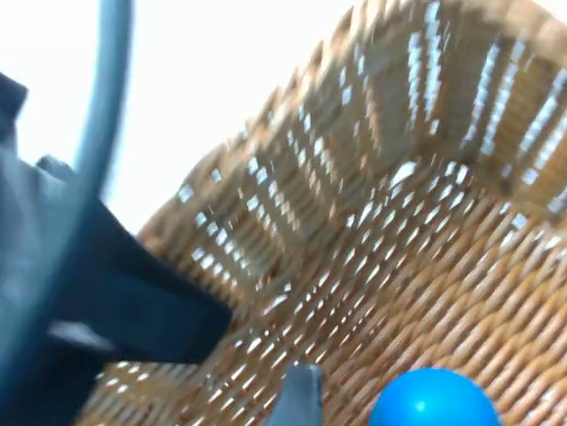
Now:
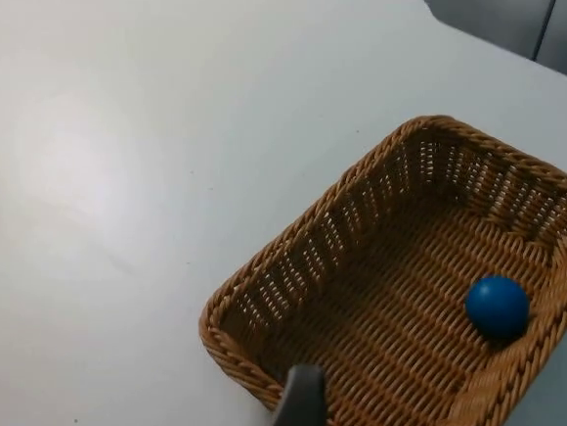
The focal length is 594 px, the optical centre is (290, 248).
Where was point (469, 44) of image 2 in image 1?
out of view
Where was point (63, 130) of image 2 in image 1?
out of view
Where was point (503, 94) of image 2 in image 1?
out of view
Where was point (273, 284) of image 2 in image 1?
out of view
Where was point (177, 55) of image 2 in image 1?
out of view
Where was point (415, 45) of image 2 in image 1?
out of view
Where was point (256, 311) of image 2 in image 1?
out of view
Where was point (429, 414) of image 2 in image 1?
out of view
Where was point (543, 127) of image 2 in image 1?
out of view
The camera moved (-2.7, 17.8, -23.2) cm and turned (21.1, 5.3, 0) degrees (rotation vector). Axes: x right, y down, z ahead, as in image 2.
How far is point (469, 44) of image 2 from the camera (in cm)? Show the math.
Same point in image 1: out of view, so can't triangulate
Estimated depth ≈ 69.3 cm
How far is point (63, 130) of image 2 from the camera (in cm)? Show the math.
Same point in image 1: out of view, so can't triangulate
Estimated depth ≈ 59.7 cm
